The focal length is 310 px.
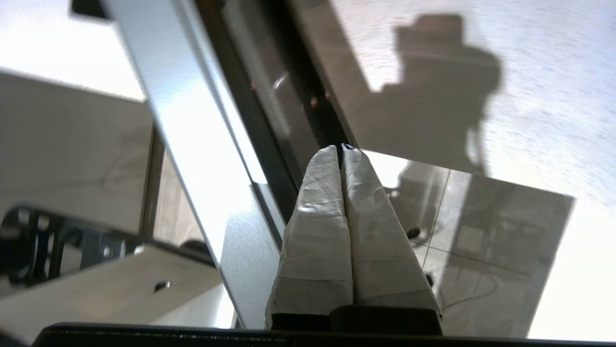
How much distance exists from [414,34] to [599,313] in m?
0.350

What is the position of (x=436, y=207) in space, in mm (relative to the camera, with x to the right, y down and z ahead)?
(145, 38, 351)

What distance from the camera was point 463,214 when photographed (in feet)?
1.128

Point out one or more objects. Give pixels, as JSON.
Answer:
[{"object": "bright silver strip", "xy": [202, 144]}]

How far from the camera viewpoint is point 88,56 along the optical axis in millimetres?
457

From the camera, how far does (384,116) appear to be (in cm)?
34.9

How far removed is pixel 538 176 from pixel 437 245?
12.6 cm

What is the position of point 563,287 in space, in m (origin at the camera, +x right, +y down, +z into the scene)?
(0.270, 0.120, 0.325)

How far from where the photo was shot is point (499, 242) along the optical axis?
1.108 ft

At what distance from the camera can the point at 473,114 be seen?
0.322 metres

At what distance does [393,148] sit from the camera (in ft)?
1.153

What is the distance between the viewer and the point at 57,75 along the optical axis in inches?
18.79

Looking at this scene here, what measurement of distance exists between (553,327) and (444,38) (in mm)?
333

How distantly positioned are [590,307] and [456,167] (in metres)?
0.199

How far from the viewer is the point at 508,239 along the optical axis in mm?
334

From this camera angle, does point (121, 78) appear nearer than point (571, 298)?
No

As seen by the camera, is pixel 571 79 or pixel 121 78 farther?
pixel 121 78
